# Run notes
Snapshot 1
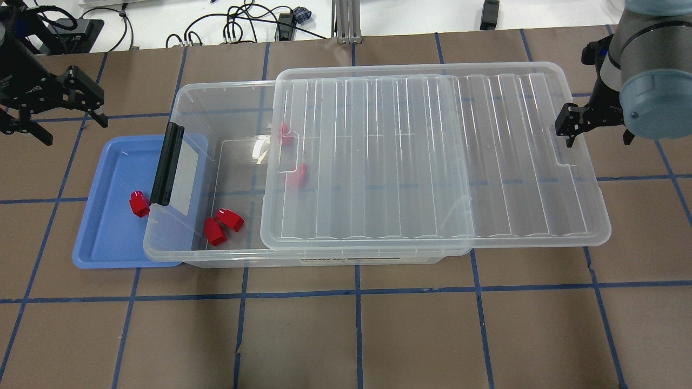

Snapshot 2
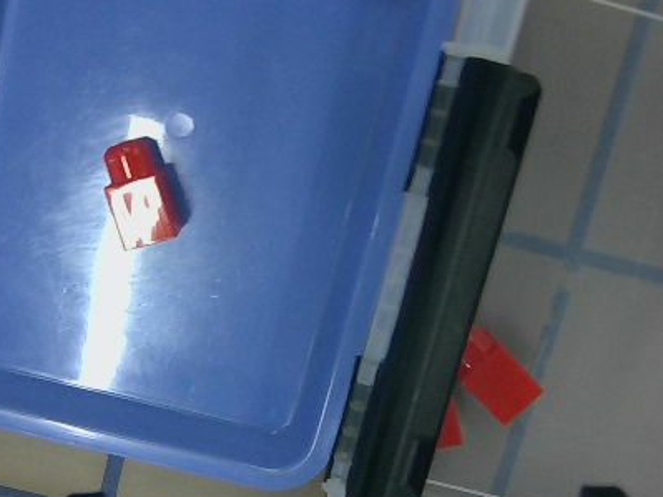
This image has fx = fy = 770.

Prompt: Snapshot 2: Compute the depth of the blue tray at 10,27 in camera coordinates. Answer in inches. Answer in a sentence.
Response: Along the camera's viewing axis, the blue tray at 10,27 is 16.4 inches out.

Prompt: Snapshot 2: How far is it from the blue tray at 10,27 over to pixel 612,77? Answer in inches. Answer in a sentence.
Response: The real-world distance between the blue tray at 10,27 and pixel 612,77 is approximately 13.4 inches.

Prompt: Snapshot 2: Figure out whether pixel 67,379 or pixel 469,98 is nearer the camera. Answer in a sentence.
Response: Weighing pixel 469,98 against pixel 67,379 for camera distance, the nearer is pixel 469,98.

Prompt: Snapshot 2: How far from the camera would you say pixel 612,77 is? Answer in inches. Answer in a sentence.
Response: Measured from the camera, pixel 612,77 is 17.7 inches away.

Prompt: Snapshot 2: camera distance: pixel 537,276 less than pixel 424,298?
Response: No

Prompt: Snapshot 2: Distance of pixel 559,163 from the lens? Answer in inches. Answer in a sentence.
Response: The distance from the camera to pixel 559,163 is 18.0 inches.

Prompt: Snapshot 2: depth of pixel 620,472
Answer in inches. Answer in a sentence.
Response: Pixel 620,472 sits 19.8 inches from the camera.

